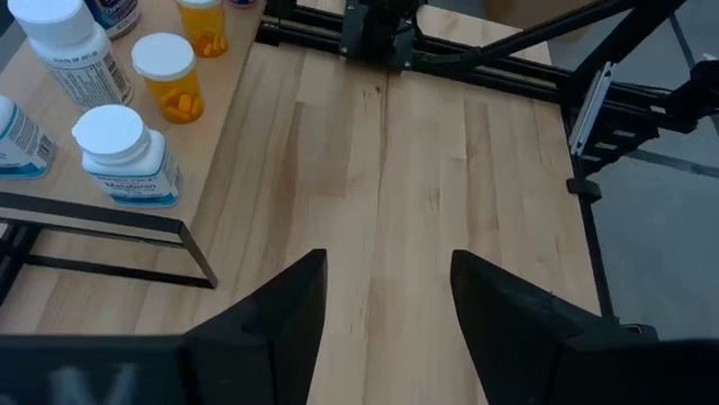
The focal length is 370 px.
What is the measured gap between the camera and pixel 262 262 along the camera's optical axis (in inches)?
17.51

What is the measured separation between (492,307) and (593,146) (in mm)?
785

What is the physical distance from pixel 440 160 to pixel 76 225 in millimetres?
457

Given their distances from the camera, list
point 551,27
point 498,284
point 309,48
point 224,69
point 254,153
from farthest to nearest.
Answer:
point 309,48 → point 551,27 → point 254,153 → point 224,69 → point 498,284

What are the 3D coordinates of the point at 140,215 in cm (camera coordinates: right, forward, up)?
(-16.0, 26.1, -0.7)

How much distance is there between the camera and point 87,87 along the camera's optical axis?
0.980ft

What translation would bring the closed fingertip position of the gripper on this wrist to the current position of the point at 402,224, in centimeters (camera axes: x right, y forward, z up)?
(4.6, 39.7, -0.6)

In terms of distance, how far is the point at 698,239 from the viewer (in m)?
1.741

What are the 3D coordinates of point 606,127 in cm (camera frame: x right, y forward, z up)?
(48.0, 70.9, 15.4)

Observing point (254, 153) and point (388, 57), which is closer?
point (254, 153)

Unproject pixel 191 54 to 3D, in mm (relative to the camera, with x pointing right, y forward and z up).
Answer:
(-137, 290, 122)

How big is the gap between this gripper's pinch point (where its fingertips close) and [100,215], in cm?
24.4

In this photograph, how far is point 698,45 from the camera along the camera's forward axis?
261.5cm

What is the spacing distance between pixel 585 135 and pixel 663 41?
2.815 m

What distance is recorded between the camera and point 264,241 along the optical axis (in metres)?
0.457

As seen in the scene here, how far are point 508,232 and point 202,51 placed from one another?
0.459 meters

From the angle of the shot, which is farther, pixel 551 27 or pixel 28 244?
pixel 551 27

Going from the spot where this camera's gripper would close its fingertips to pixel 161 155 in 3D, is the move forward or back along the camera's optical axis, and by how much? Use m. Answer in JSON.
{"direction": "forward", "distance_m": 0.149}

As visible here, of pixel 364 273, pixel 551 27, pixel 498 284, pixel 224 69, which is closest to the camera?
pixel 498 284

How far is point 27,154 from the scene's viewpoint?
26.6 centimetres

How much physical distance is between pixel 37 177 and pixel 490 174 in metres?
0.545

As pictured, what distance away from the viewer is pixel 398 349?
1.430 ft

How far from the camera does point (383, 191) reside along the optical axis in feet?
1.713

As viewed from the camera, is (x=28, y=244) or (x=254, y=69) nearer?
(x=28, y=244)

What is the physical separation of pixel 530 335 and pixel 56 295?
484 mm

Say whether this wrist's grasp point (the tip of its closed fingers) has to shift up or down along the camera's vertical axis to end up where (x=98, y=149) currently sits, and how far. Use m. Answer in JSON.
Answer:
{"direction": "up", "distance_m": 0.055}

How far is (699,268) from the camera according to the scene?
5.444ft
